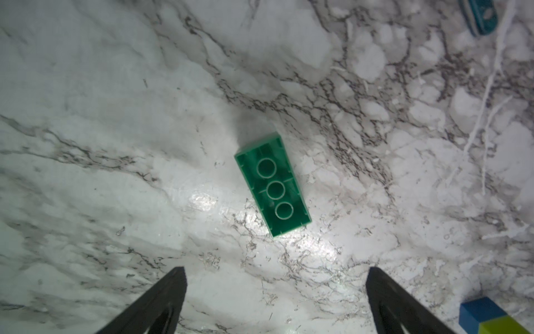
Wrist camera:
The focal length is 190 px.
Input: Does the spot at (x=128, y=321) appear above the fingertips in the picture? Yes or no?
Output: No
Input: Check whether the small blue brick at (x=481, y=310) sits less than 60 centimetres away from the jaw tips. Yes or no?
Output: Yes
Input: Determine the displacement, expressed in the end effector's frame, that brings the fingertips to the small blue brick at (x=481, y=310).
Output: Right: 22.1 centimetres; down: 12.4 centimetres; forward: 5.1 centimetres
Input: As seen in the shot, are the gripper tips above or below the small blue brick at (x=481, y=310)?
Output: Above
